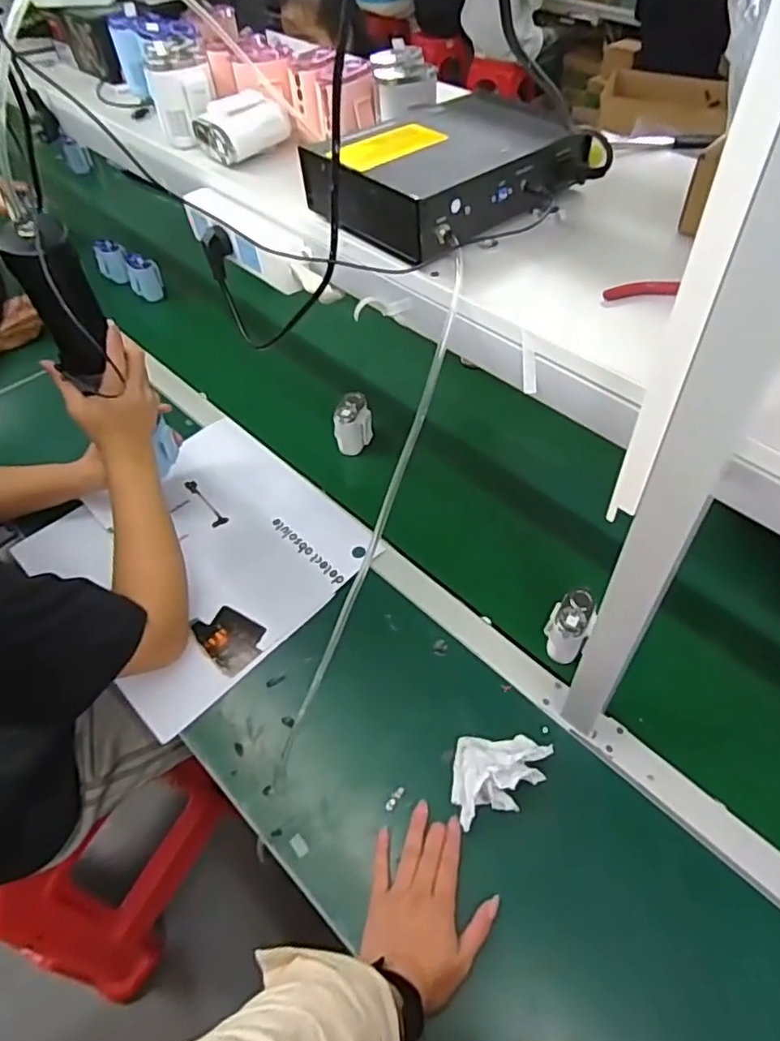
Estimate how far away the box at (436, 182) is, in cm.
56.6
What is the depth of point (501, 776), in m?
0.61
